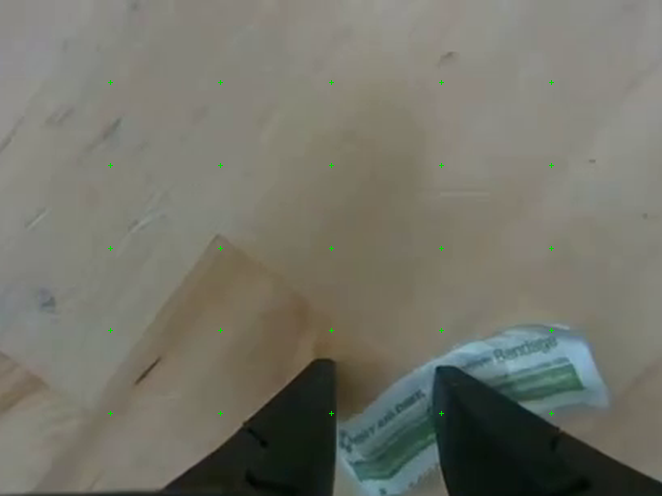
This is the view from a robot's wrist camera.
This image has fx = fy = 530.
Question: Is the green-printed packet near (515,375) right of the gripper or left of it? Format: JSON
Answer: {"value": "right"}

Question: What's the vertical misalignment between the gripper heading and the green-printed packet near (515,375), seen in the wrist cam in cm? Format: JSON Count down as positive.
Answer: {"down_cm": -0.1}

